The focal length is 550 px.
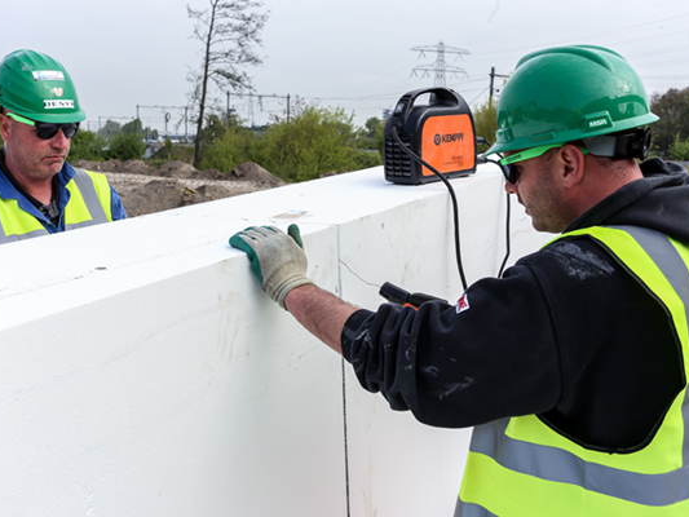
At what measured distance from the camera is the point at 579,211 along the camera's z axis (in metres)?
1.39

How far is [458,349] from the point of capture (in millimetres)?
1119

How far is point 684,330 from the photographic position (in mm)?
1114

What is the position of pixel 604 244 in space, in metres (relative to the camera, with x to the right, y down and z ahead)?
(0.53, -0.03, 1.13)

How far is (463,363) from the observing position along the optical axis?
3.64 ft

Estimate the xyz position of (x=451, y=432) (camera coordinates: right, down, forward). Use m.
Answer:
(0.50, 0.81, 2.59)

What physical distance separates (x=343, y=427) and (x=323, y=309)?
0.64 m

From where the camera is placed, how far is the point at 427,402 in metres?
1.15

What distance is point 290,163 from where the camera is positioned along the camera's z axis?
64.5ft

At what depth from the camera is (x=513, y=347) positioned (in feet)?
3.52

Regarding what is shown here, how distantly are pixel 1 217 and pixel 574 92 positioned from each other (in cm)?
214

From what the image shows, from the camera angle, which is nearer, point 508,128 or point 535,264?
point 535,264

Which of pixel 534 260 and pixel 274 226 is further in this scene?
pixel 274 226

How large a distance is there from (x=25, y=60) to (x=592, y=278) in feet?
7.57

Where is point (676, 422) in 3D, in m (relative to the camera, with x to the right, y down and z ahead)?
(0.69, 0.34, 1.15)

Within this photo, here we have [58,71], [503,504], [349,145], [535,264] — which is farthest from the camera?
[349,145]

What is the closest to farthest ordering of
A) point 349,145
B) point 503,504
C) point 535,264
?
point 535,264 < point 503,504 < point 349,145

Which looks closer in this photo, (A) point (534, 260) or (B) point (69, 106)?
(A) point (534, 260)

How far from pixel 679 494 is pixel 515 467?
1.13 feet

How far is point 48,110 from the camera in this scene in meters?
2.31

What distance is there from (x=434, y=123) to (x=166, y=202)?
29.5 ft

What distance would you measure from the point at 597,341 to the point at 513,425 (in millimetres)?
340

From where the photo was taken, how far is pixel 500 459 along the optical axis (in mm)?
1363
